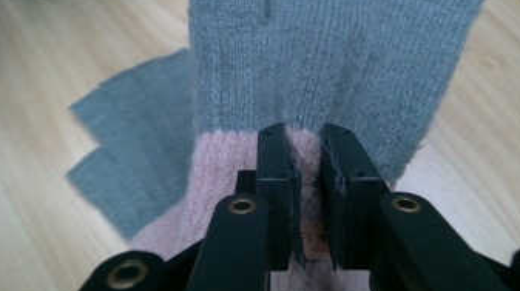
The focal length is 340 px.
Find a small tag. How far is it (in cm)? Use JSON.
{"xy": [314, 234], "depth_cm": 9.5}
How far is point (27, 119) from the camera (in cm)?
23.4
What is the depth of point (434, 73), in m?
0.121
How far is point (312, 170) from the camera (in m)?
0.100
